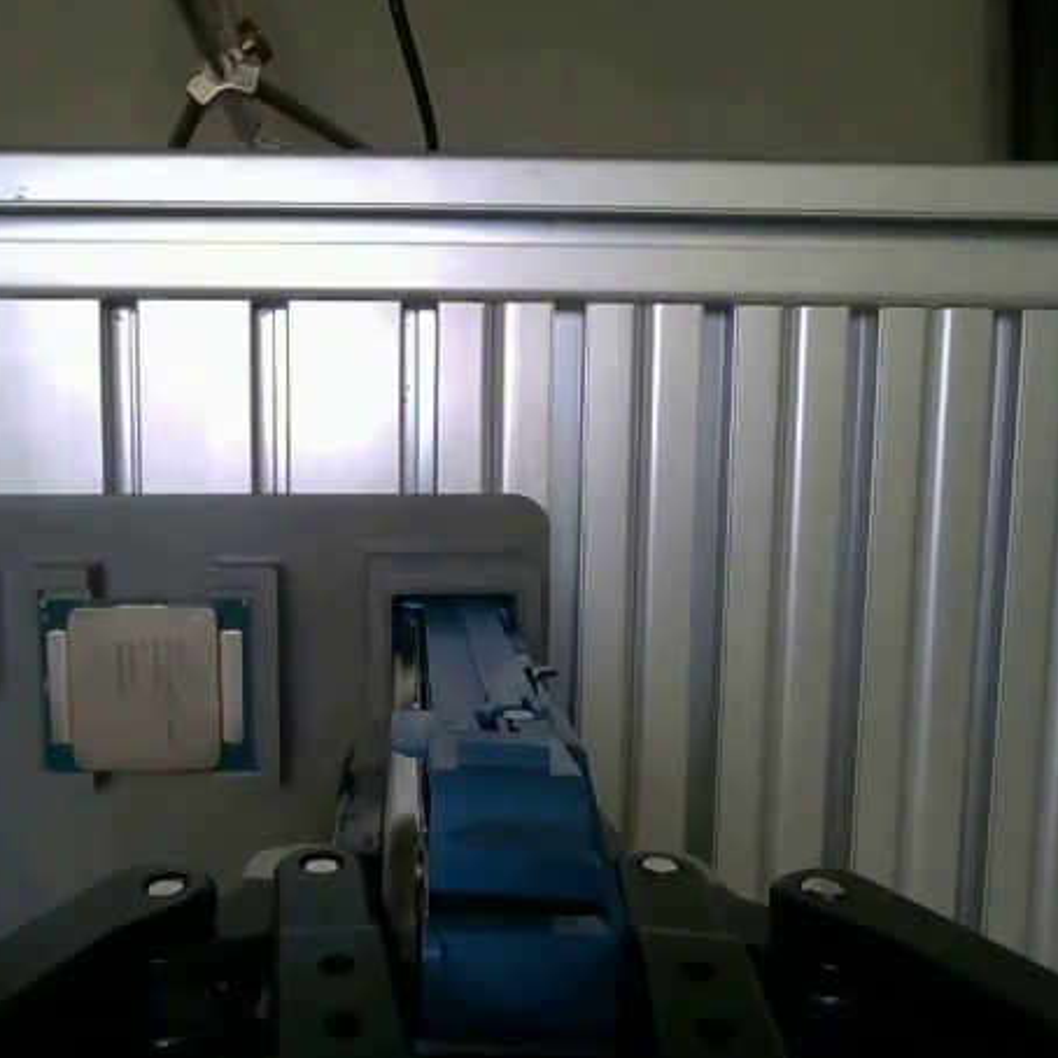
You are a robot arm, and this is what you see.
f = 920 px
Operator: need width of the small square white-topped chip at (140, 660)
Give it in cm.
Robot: 4 centimetres
